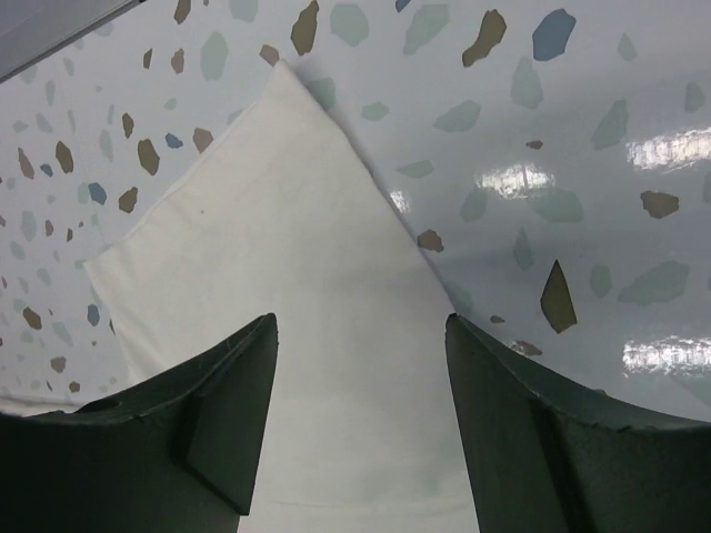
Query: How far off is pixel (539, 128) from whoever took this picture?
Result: 15.1cm
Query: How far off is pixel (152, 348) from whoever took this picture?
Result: 26.3cm
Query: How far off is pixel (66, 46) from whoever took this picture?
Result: 23.7cm
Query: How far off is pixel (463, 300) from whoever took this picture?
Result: 17.6cm
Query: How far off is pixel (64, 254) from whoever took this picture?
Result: 27.8cm
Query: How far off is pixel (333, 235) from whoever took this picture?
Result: 19.4cm
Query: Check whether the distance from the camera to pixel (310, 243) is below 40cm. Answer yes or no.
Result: Yes
